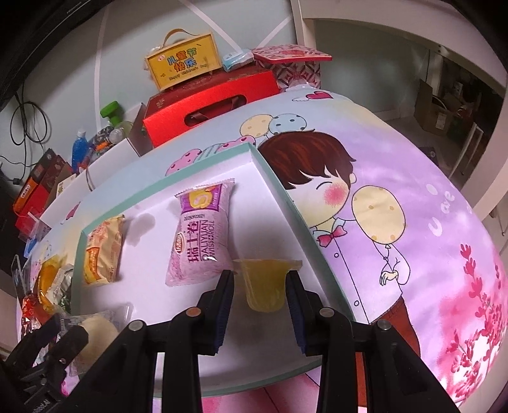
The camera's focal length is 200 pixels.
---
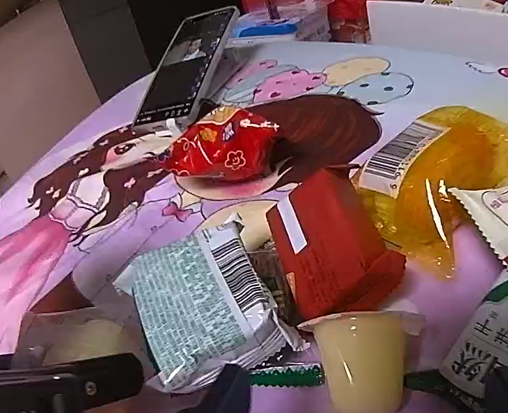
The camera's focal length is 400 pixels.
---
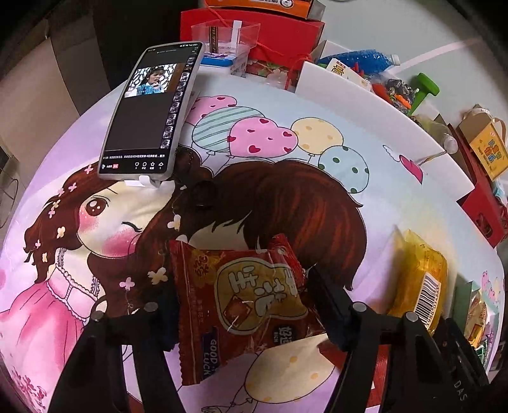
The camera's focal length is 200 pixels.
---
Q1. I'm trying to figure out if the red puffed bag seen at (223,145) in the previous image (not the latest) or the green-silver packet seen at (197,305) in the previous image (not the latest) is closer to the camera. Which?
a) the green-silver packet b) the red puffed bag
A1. a) the green-silver packet

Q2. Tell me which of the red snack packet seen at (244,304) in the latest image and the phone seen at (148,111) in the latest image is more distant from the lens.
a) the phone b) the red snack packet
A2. a) the phone

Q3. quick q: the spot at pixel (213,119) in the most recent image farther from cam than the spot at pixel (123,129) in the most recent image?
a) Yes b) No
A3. a) Yes

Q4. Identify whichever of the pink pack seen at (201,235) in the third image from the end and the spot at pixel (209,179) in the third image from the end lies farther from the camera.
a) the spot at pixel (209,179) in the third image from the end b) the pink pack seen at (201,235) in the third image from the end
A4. a) the spot at pixel (209,179) in the third image from the end

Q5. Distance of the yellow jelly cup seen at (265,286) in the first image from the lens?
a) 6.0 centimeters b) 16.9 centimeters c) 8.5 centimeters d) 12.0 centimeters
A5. d) 12.0 centimeters

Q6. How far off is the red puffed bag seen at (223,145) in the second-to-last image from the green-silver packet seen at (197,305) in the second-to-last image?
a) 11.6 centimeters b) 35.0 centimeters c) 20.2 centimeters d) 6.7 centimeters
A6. a) 11.6 centimeters

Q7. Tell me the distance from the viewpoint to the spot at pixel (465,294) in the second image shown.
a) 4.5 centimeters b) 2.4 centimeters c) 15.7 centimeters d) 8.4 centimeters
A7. c) 15.7 centimeters

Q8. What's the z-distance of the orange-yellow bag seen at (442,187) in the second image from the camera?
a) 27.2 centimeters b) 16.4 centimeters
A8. b) 16.4 centimeters

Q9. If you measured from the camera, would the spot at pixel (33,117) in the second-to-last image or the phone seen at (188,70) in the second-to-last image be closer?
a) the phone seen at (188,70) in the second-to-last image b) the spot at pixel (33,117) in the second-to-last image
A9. a) the phone seen at (188,70) in the second-to-last image

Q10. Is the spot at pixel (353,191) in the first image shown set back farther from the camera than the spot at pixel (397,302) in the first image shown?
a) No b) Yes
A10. b) Yes

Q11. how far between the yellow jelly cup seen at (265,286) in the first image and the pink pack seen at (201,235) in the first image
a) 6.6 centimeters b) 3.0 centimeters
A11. a) 6.6 centimeters

